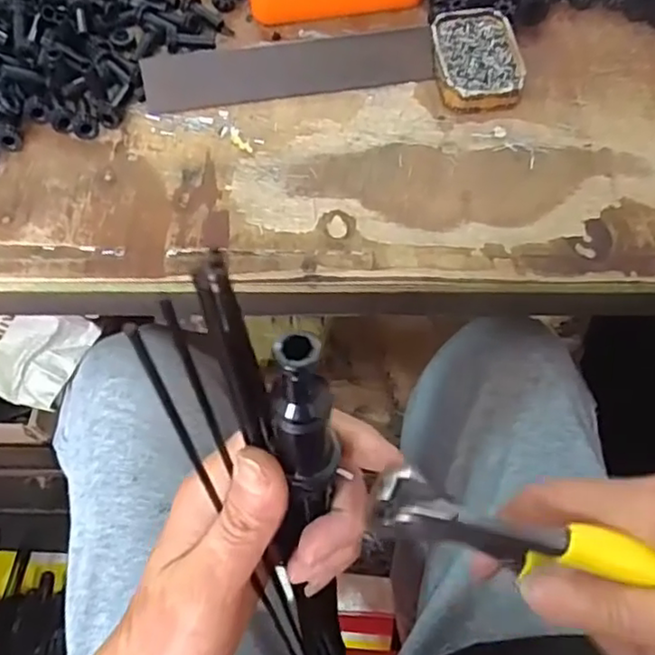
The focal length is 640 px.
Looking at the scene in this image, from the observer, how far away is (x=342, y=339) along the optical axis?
3.835 ft

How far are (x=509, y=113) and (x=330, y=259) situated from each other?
18.3cm

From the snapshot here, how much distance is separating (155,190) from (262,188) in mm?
75

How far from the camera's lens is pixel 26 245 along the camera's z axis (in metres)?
0.434

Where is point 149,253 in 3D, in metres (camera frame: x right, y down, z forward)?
(-0.119, -0.049, 0.426)

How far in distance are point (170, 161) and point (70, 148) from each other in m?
0.074

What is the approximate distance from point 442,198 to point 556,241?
0.270 feet

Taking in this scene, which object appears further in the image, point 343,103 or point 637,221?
point 343,103

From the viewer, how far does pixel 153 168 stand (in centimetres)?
45.7

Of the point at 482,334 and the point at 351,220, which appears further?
the point at 482,334

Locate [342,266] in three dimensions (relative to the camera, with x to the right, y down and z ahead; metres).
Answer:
(0.010, -0.040, 0.421)

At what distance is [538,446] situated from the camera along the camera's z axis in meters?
0.465

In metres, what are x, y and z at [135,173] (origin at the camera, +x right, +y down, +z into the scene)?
(-0.137, -0.110, 0.456)

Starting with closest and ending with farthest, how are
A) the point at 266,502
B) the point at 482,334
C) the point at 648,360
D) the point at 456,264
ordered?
the point at 266,502 < the point at 456,264 < the point at 482,334 < the point at 648,360

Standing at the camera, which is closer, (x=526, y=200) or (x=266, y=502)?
(x=266, y=502)

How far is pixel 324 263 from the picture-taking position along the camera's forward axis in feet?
1.386

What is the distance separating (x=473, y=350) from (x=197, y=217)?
0.236 m

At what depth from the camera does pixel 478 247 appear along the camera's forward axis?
422 millimetres

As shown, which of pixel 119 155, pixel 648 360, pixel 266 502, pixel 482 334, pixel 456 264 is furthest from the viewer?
pixel 648 360

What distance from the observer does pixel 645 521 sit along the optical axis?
7.76 inches

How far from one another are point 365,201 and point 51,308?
0.758 feet

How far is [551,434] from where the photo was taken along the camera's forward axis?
1.524ft

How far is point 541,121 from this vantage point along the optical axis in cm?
46.9
